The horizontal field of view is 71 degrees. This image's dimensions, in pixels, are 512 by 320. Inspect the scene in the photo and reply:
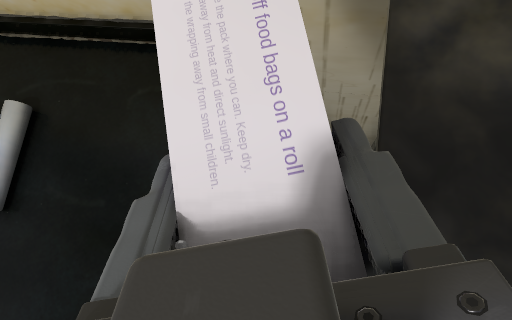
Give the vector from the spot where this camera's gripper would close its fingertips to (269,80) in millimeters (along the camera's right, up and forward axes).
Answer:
(2, 30, -29)

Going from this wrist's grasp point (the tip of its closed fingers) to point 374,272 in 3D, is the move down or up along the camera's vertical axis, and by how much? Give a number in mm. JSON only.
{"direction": "down", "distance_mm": 33}

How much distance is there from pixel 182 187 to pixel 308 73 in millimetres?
60

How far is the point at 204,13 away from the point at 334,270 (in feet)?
0.35

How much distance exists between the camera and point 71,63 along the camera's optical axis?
25.46 inches

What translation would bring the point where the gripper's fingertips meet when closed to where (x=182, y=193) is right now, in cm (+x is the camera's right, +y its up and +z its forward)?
(-2.8, -1.0, -3.4)

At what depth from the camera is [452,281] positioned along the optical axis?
66mm

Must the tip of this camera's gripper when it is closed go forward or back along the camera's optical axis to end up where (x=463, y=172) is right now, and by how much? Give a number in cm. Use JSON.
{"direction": "forward", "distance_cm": 9.8}

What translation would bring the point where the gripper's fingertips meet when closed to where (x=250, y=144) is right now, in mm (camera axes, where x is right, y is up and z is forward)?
(-5, 7, -33)

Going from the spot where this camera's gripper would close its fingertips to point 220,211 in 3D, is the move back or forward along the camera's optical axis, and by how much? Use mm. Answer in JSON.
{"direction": "back", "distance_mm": 38}

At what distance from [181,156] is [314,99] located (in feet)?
0.17

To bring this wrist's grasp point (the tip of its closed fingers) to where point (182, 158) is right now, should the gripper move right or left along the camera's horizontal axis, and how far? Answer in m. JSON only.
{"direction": "left", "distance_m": 0.029}

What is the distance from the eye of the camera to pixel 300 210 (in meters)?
0.12

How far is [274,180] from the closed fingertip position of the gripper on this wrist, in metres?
0.04

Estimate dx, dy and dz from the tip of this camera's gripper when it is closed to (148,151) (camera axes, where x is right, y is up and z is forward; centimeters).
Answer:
(-17.8, 1.5, 42.5)

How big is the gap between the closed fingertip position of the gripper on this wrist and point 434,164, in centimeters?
16.3

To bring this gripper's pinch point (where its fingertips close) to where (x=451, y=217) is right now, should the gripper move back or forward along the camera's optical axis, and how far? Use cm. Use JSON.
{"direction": "forward", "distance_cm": 9.2}

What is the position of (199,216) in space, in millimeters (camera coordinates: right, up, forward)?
(-19, -19, 121)

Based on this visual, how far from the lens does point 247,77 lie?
131 millimetres

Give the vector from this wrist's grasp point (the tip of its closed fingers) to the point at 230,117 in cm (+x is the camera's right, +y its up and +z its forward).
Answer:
(-1.2, 1.6, -3.0)
